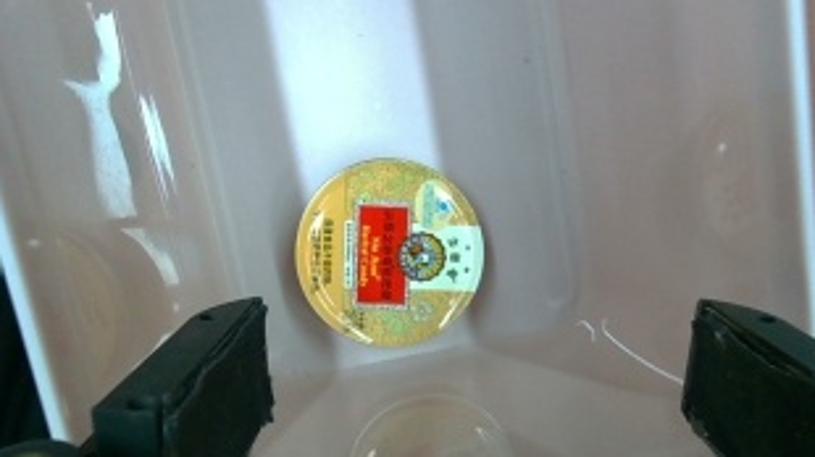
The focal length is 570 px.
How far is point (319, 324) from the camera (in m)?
0.237
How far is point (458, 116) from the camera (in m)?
0.231
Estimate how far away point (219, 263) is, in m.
0.229
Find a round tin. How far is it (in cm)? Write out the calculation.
Pixel: (390, 245)
Opposite edges: (295, 253), (482, 253)
Size in the image = 482 - 295 = 187 px
Physical size: about 6.9 cm
Distance from the camera = focal length * physical size / size in the image = 570 * 6.9 / 187 = 21.0 cm
